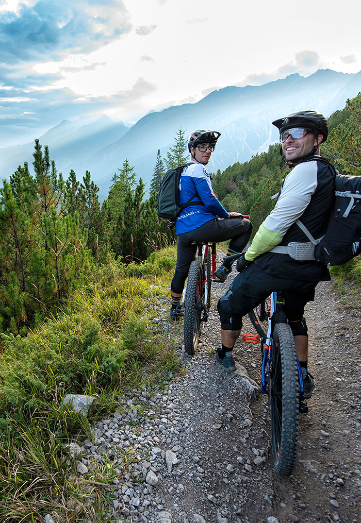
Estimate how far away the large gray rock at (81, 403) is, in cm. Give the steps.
Edge pixels: (65, 396), (89, 408)
Real span ≈ 23.3 cm
Span in the image = √((89 − 65)² + (408 − 396)²) = 27 px
Focal length ≈ 280 px
Distance = focal length × real span / span in the image = 280 × 23.3 / 27 = 241.6 cm
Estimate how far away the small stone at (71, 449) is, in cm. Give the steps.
Edge pixels: (65, 444), (77, 456)
Real span ≈ 12.7 cm
Span in the image = √((77 − 65)² + (456 − 444)²) = 17 px
Distance = focal length × real span / span in the image = 280 × 12.7 / 17 = 209.2 cm
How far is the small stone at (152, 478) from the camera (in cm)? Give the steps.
Edge pixels: (152, 470), (152, 486)
Real span ≈ 11.1 cm
Span in the image = 486 − 470 = 16 px
Distance = focal length × real span / span in the image = 280 × 11.1 / 16 = 194.2 cm
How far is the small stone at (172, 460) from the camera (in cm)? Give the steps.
Edge pixels: (166, 450), (171, 472)
Real span ≈ 17.9 cm
Span in the image = √((171 − 166)² + (472 − 450)²) = 23 px
Distance = focal length × real span / span in the image = 280 × 17.9 / 23 = 217.9 cm
